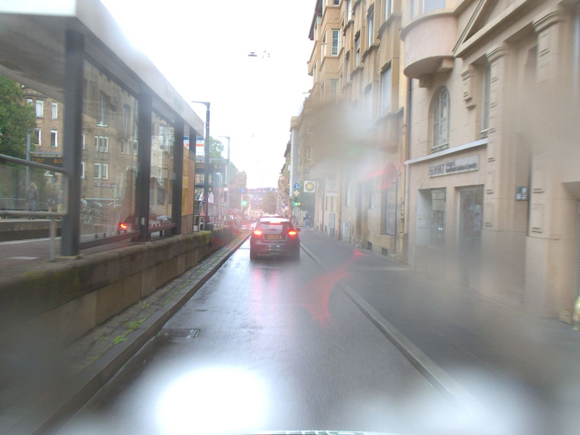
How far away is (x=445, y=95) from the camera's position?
50.9ft

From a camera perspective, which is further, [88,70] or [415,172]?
[415,172]

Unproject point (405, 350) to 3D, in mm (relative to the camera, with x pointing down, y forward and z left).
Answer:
(1459, 6733, -1321)

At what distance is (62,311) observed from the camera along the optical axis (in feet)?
18.3

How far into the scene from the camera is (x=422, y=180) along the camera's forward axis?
56.5ft

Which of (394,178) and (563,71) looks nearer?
(563,71)

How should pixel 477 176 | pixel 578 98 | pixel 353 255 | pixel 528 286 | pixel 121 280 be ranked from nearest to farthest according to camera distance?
pixel 121 280 → pixel 578 98 → pixel 528 286 → pixel 477 176 → pixel 353 255

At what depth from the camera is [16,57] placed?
7378mm

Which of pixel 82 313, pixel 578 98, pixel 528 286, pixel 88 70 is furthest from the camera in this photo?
pixel 528 286

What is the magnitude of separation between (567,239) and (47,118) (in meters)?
73.3

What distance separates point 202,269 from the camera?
15.2 meters

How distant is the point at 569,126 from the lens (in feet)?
28.6

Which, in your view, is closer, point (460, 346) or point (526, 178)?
point (460, 346)

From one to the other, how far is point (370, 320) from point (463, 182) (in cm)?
579

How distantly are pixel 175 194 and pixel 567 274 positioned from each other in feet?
27.2

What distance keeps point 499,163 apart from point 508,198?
25.6 inches

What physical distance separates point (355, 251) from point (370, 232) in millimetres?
1728

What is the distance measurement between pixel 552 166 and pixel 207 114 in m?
12.5

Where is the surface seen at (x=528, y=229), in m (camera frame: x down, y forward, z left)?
(0.20, 10.33, -4.19)

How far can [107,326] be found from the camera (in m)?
7.03

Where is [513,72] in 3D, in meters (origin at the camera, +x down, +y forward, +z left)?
(-2.55, 10.81, -4.12)

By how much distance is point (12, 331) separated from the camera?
437 cm

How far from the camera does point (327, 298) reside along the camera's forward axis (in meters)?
11.0
